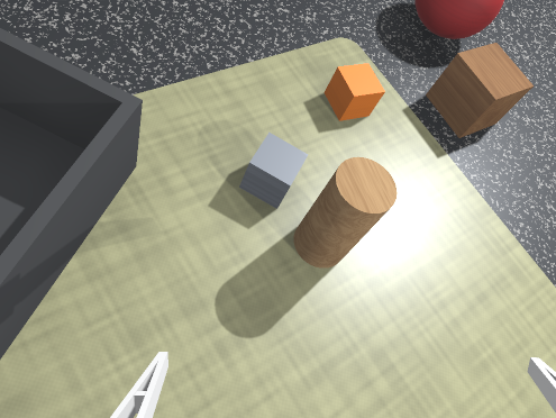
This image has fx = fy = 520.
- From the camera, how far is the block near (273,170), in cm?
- around 27.9 centimeters
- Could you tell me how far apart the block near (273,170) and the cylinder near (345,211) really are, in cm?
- around 5.6 centimeters
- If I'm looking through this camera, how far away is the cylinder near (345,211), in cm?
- around 24.0 centimeters
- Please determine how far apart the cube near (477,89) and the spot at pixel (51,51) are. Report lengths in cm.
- around 27.0 centimeters
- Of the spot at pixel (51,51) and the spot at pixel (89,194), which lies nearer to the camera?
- the spot at pixel (89,194)
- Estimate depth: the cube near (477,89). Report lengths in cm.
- around 34.8 centimeters
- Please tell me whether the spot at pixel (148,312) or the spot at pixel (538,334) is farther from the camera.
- the spot at pixel (538,334)
